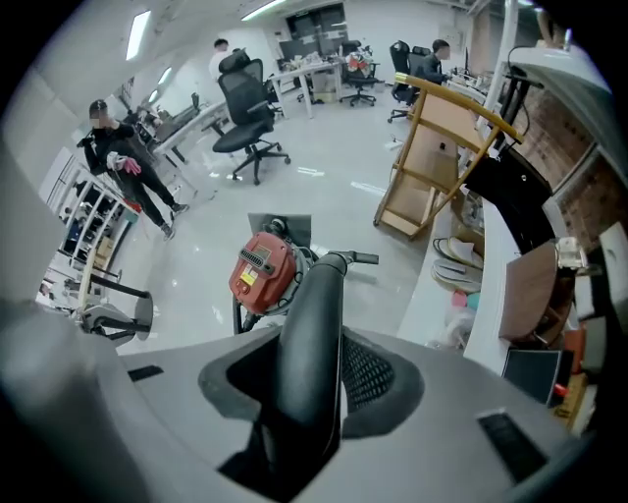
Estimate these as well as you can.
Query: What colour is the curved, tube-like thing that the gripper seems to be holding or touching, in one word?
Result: Black
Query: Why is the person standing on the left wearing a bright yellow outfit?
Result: The person on the left is actually dressed in dark clothes, not yellow.
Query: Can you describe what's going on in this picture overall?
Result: This is a wide, fisheye-style view of a bright office or workshop with a shiny pale floor, desks and black office chairs. A few people are around the room, one of them standing on the left in dark clothes and a cap. There is a red machine on the floor in the middle, a tilted wooden-framed cart behind it, and a cluttered white surface on the right.
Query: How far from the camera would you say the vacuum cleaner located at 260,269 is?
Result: 43.9cm
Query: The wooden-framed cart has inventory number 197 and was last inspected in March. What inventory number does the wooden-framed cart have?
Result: Number 197
